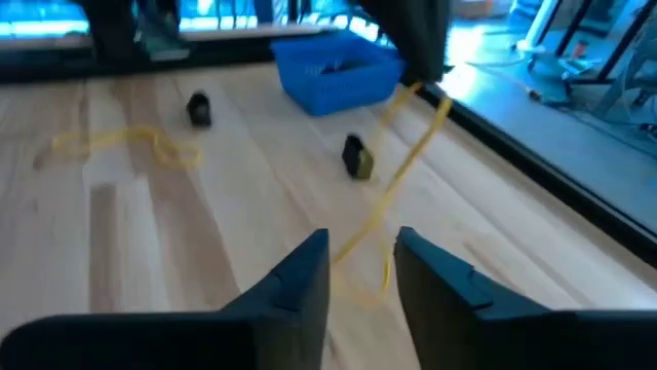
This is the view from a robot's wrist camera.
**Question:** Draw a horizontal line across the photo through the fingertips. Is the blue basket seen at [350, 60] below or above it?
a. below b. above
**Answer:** b. above

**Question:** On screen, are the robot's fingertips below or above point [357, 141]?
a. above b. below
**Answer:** b. below

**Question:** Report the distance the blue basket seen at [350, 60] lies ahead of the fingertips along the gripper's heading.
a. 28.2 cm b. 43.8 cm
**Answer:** b. 43.8 cm

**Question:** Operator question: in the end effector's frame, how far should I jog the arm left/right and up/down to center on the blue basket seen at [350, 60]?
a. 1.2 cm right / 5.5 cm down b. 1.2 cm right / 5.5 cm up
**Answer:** b. 1.2 cm right / 5.5 cm up

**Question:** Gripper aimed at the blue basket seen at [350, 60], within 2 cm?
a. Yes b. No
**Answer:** b. No

